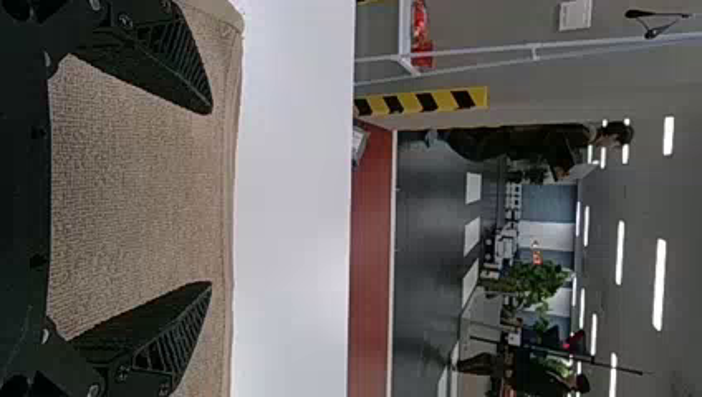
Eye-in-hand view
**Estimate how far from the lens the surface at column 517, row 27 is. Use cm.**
168.5 cm

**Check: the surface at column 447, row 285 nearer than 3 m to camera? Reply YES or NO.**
NO

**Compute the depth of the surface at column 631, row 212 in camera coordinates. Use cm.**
624.5 cm

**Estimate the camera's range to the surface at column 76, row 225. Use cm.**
17.9 cm

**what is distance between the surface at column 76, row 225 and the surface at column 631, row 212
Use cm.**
791.1 cm

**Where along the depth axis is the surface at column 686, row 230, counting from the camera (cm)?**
415.6 cm

